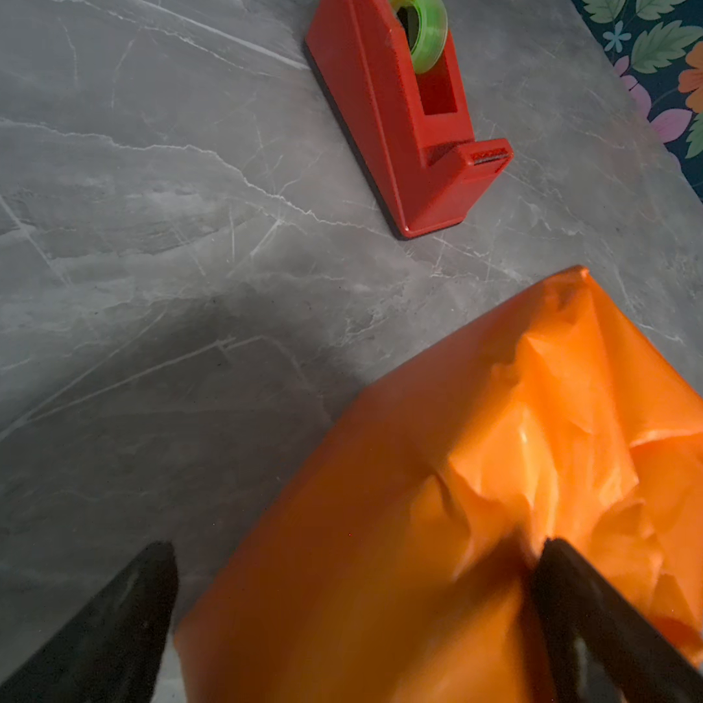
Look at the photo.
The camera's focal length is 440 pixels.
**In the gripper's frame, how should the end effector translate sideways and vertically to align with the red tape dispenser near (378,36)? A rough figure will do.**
Go 0.01 m right and 0.11 m up.

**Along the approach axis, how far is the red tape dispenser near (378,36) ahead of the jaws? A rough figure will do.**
Around 0.22 m forward.

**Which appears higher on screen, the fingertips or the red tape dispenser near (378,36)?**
In the picture, the red tape dispenser near (378,36) appears higher than the fingertips.

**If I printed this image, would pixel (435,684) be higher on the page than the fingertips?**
No.

